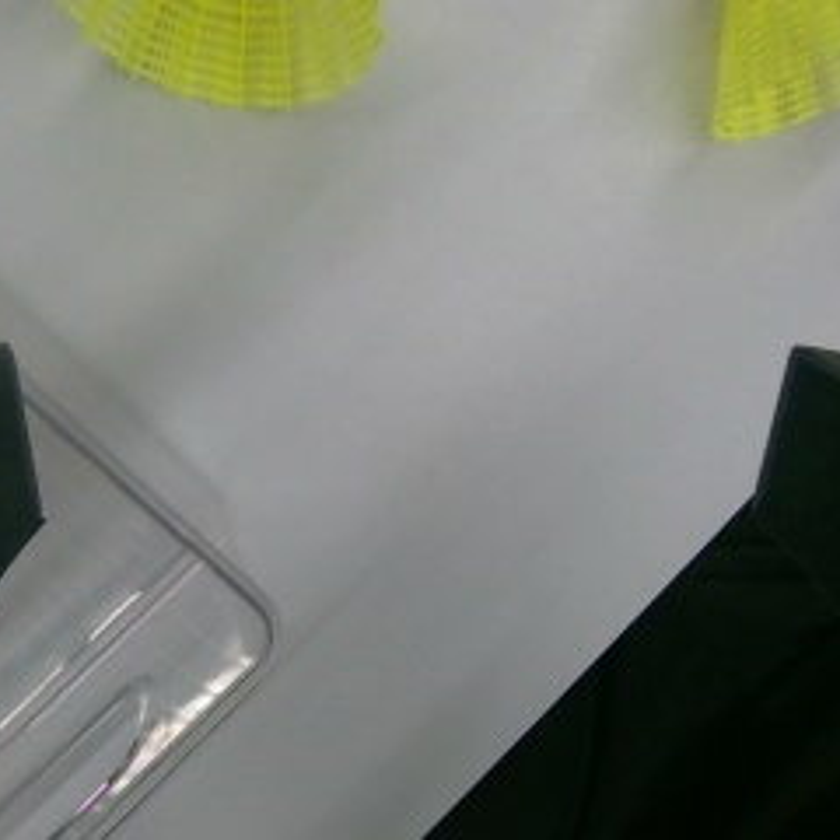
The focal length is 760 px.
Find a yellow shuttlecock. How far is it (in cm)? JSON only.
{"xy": [243, 54], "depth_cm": 18.0}
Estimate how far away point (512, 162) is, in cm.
20.7
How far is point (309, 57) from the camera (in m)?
0.175
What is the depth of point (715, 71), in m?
0.219
